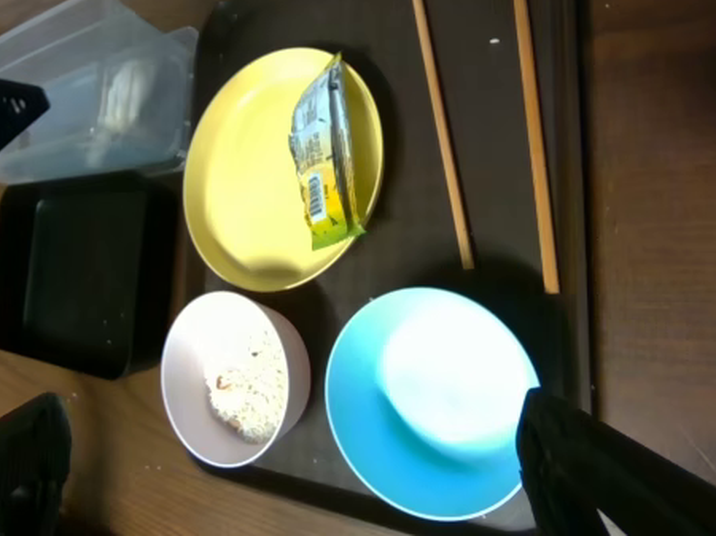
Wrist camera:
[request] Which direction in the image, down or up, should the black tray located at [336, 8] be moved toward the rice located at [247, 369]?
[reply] down
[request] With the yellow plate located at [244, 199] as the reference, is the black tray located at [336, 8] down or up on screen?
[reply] up
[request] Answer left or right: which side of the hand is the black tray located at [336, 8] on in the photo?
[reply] right
